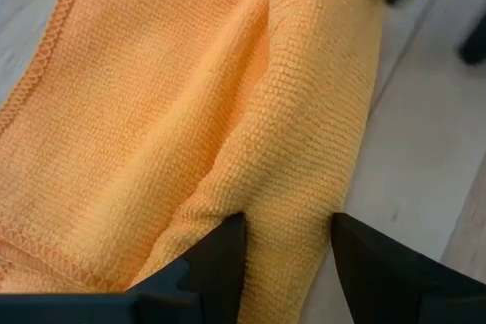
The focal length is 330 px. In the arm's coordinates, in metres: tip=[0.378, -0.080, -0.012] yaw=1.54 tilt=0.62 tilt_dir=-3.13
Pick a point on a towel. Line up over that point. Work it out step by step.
Towel: pixel (179, 119)
Where the gripper would land: (286, 228)
Error right in the picture ≈ -0.035 m
Error up in the picture ≈ 0.035 m
Picture right, in the arm's axes = (cos(yaw), sin(yaw)) = (cos(1.54), sin(1.54)) = (0.031, 1.000)
Picture up, in the arm's axes = (-sin(yaw), cos(yaw)) = (-1.000, 0.031)
Move = error right × picture right + error up × picture up = -0.035 × (0.031, 1.000) + 0.035 × (-1.000, 0.031) = (-0.036, -0.034) m
Target = tip + move = (0.378, -0.080) + (-0.036, -0.034) = (0.342, -0.114) m
Distance to move = √((-0.036)² + (-0.034)²) = 0.050 m
Lined up to begin with (within 0.02 m)? 0.050 ≥ 0.02, so no
